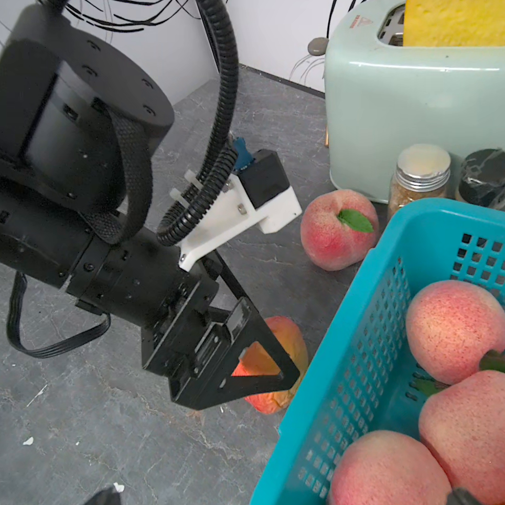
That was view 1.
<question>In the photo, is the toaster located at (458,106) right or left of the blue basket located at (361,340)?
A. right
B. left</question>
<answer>A</answer>
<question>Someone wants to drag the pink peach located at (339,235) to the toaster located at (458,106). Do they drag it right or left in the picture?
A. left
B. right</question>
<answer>B</answer>
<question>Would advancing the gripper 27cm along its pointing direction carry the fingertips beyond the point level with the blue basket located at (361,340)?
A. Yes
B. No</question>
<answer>A</answer>
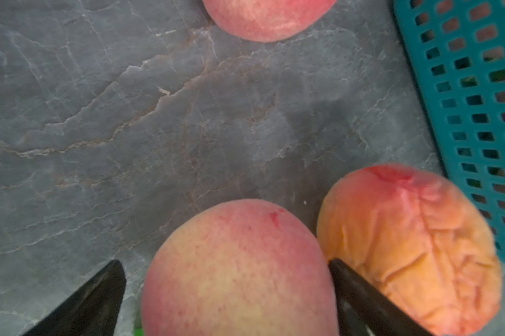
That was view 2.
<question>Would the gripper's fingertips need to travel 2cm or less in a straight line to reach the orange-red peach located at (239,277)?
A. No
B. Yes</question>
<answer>A</answer>
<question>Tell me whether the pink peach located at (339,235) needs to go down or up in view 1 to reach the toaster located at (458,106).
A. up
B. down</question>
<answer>A</answer>
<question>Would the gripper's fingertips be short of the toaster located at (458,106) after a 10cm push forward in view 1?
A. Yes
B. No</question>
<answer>A</answer>
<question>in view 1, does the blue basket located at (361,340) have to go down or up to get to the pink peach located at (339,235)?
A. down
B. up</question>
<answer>B</answer>
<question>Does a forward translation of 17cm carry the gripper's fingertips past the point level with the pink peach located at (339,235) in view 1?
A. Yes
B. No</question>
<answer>B</answer>
